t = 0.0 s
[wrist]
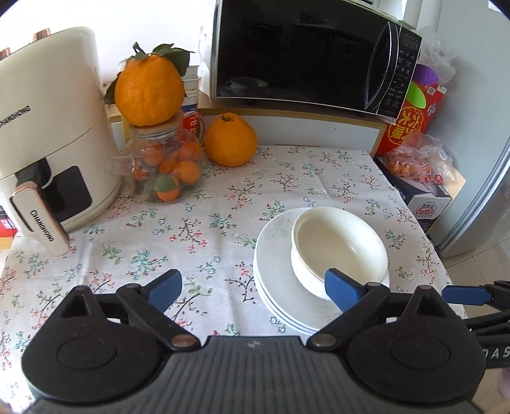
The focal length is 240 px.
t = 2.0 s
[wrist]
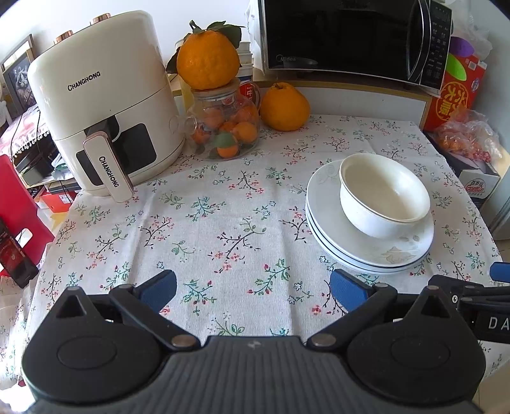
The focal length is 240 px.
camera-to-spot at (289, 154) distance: 0.401 m
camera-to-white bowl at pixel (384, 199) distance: 0.267 m
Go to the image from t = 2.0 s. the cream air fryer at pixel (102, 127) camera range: 0.254 m
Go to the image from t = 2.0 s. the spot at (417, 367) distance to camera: 0.040 m
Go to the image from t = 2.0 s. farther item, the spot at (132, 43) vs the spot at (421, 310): the spot at (132, 43)
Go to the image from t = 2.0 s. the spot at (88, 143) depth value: 0.239 m
